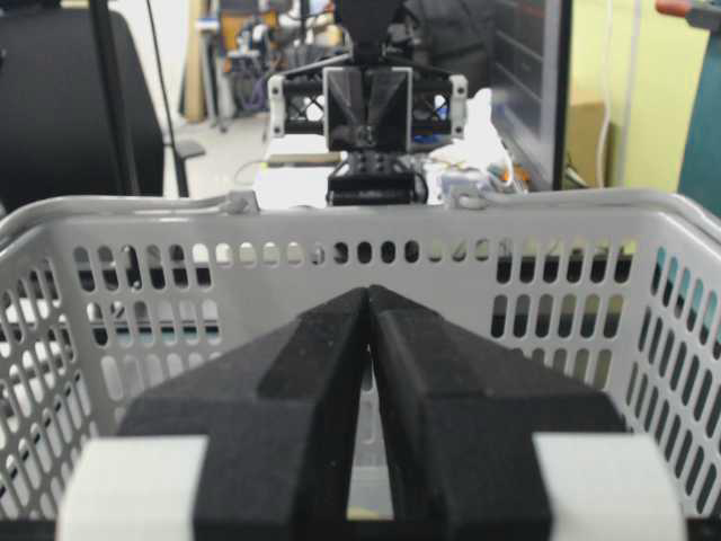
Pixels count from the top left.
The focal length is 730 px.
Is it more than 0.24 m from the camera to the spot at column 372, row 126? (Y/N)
Y.
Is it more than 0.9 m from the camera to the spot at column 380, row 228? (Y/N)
N.
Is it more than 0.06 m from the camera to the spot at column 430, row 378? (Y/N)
Y.
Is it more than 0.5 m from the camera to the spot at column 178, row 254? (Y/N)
N.
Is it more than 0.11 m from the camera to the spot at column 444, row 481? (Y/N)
N.
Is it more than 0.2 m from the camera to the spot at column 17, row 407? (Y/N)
Y.
